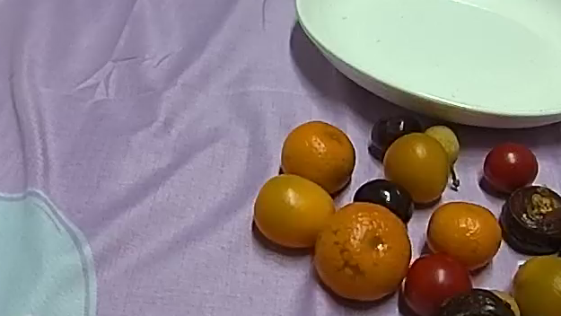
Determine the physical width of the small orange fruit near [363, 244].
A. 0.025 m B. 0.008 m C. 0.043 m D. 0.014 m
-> C
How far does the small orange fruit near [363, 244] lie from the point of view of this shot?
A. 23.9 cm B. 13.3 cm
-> A
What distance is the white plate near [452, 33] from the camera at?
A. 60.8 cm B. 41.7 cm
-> B
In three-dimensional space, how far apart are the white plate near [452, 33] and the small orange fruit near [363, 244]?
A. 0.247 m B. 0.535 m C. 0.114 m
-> A
